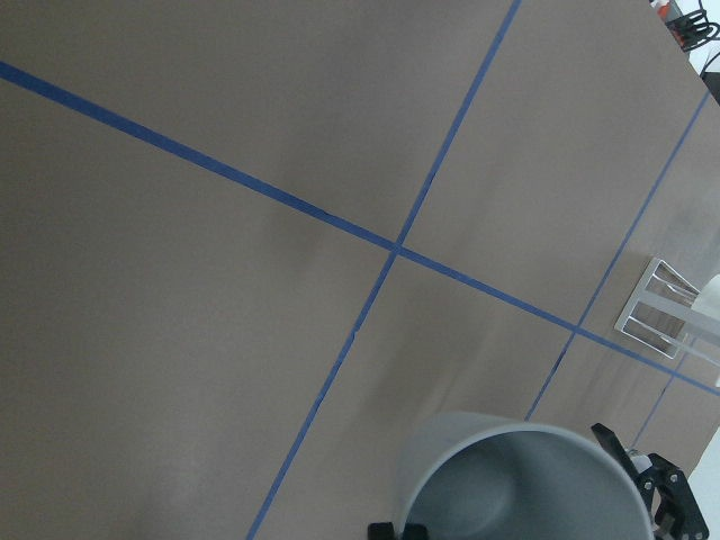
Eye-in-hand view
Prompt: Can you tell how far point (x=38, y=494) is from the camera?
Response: Maybe 45.2 cm.

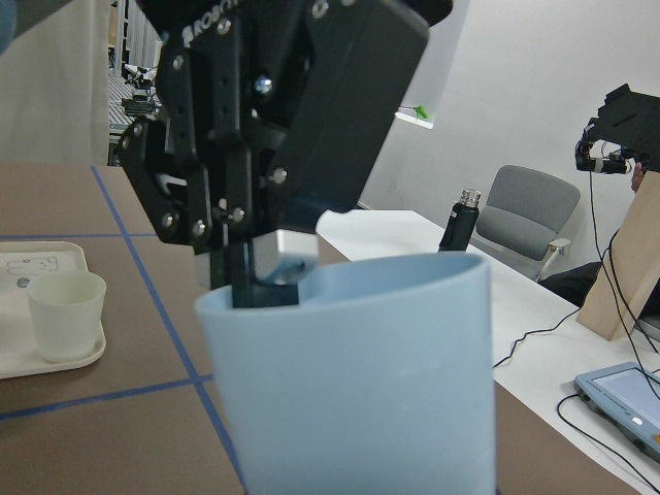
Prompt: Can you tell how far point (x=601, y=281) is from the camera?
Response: Maybe 114.0 cm.

